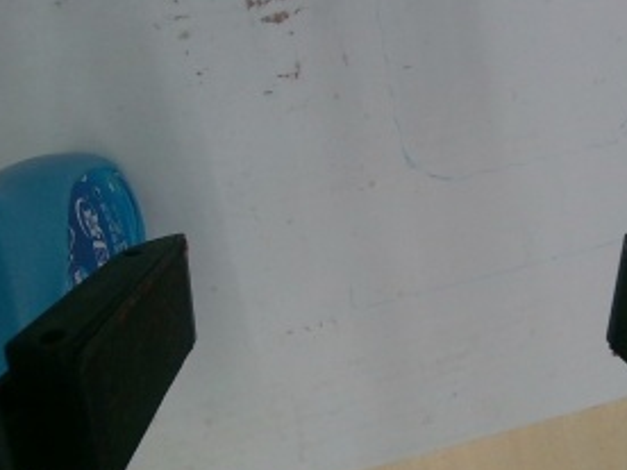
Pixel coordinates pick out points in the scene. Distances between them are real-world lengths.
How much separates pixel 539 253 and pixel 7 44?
356mm

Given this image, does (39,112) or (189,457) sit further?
(189,457)

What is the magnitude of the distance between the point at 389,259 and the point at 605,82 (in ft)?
0.625

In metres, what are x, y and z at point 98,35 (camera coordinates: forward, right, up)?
(0.292, -0.123, 0.115)

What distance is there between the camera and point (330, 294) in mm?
331

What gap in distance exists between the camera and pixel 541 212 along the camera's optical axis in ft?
1.088

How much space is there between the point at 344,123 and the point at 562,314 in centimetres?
21.0

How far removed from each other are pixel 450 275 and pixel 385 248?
0.051 m

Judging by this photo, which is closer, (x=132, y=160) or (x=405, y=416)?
(x=132, y=160)

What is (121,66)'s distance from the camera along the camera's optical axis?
29.6 centimetres

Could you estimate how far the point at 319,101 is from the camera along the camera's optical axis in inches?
12.11

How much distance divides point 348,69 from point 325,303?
0.498 ft

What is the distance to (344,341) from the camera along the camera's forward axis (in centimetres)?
33.8

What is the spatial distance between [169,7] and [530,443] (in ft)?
1.287

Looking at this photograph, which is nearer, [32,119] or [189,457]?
[32,119]

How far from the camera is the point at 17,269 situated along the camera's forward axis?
0.164 meters

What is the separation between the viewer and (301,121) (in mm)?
309

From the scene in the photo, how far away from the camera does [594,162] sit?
1.075 feet

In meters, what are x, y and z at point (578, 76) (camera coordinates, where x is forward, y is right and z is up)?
(0.316, 0.178, 0.107)

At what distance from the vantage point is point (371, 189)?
0.320 m

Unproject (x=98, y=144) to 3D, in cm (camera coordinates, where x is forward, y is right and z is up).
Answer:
(30.4, -12.7, 5.4)
